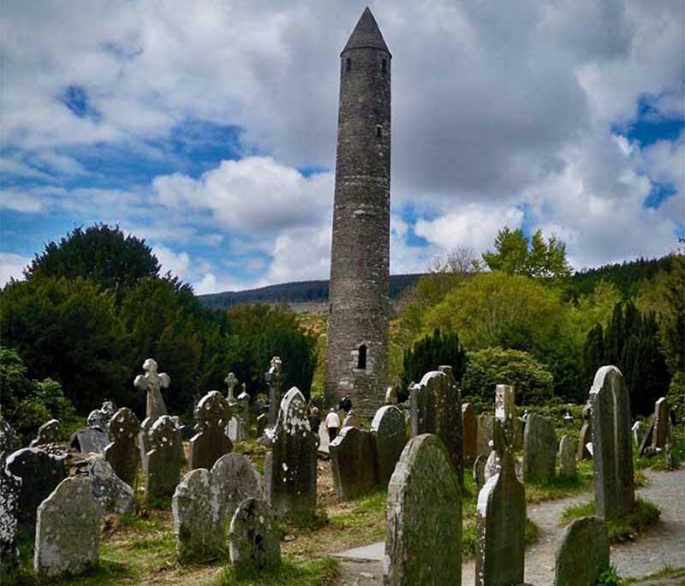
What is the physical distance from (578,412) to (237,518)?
1833cm

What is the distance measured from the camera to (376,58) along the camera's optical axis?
3183cm

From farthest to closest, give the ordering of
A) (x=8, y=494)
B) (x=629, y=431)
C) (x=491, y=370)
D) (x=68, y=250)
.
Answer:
1. (x=68, y=250)
2. (x=491, y=370)
3. (x=629, y=431)
4. (x=8, y=494)

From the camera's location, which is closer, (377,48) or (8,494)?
(8,494)

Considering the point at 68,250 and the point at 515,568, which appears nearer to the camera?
the point at 515,568

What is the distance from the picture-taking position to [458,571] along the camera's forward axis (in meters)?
5.40

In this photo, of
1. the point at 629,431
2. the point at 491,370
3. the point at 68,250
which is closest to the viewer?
the point at 629,431

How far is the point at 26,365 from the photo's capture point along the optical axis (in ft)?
76.7

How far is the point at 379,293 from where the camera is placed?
31297 millimetres

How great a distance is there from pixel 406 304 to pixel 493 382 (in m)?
23.1

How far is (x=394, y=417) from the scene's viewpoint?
11398 millimetres

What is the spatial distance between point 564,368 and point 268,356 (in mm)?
16198

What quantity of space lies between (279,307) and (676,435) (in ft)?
149

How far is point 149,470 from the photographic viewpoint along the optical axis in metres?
10.5

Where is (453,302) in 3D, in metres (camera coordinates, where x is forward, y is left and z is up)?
(39.75, -5.55, -0.47)

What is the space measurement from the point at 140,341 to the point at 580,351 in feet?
59.6

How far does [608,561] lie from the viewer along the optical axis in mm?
5910

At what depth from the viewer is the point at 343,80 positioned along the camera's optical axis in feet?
105

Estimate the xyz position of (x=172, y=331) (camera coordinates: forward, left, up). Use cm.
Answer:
(3094, 662, -150)

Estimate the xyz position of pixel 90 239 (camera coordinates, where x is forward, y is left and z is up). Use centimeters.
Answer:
(4038, 1282, 270)

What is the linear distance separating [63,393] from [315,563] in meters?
18.4

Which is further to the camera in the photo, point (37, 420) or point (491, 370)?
point (491, 370)

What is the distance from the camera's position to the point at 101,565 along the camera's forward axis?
277 inches
